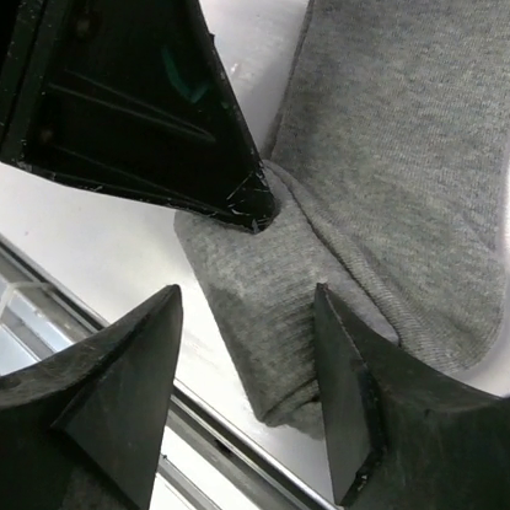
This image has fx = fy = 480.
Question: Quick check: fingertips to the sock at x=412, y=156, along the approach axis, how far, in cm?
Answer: 4.2 centimetres ahead.

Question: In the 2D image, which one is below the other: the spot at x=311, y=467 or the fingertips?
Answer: The spot at x=311, y=467 appears below the fingertips in the 2D image.

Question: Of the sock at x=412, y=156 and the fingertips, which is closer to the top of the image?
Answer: The sock at x=412, y=156 is closer to the top edge than the fingertips.

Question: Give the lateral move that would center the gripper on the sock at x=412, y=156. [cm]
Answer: Close to 5.4 centimetres right.

